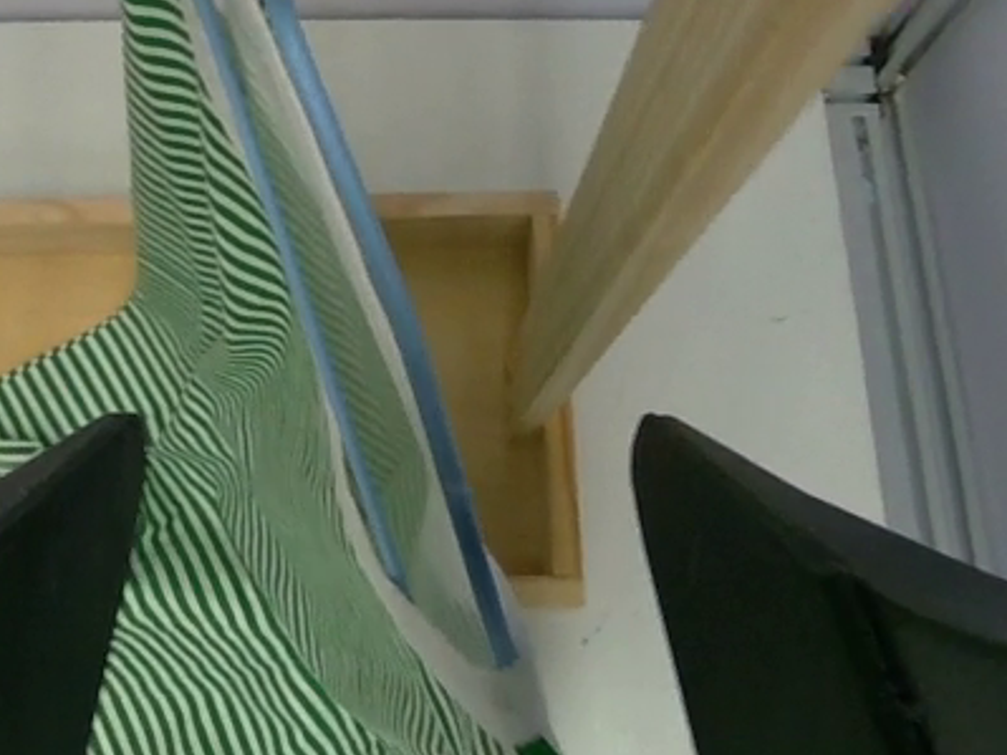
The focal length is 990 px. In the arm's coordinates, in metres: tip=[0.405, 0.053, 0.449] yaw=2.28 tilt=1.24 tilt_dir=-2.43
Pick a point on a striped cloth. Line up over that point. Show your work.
Striped cloth: at (281, 685)
Going straight down, the gripper lands at: (394, 507)
Error right in the picture ≈ -0.066 m
Error up in the picture ≈ -0.034 m
Picture right, in the arm's axes = (cos(yaw), sin(yaw)) = (cos(2.28), sin(2.28)) = (-0.651, 0.759)
Picture up, in the arm's axes = (-sin(yaw), cos(yaw)) = (-0.759, -0.651)
Move = error right * picture right + error up * picture up = -0.066 * (-0.651, 0.759) + (-0.034) * (-0.759, -0.651) = (0.069, -0.028) m
Target = tip + move = (0.405, 0.053) + (0.069, -0.028) = (0.474, 0.025) m
Distance to move = sqrt(0.069^2 + (-0.028)^2) = 0.074 m
Lined up to begin with (within 0.02 m)? 0.074 >= 0.02, so no
